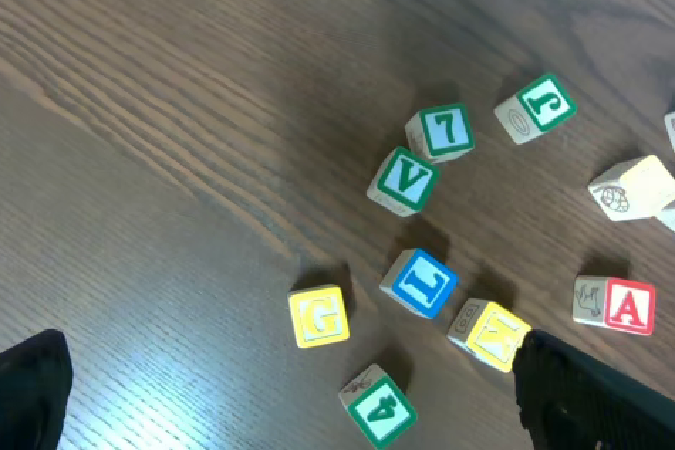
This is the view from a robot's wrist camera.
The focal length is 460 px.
Depth of the yellow cube at (316, 303) from the viewer (cm)? A rough figure will do.
Answer:
It's about 26cm away.
Width of the yellow cube at (316, 303) please. Answer in cm. A rough figure will do.
Answer:
Roughly 3cm.
